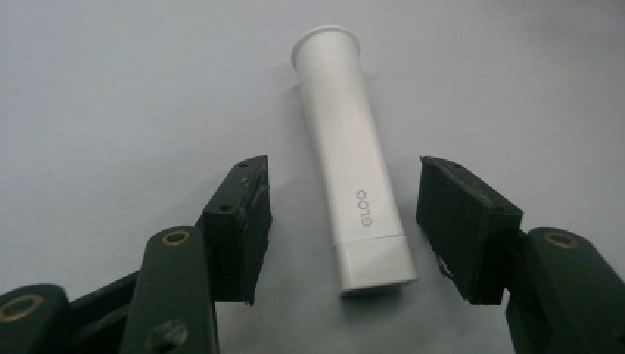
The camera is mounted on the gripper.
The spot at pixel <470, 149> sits 0.120 m from the camera.
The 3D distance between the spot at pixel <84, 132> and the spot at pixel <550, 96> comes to 0.189 m.
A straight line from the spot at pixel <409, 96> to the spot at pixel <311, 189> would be 0.058 m long.
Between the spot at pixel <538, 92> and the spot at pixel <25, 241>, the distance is 0.199 m.
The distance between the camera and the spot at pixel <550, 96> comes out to 0.132 m.
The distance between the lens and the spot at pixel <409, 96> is 0.132 m.
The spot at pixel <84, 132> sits 0.123 m from the camera.
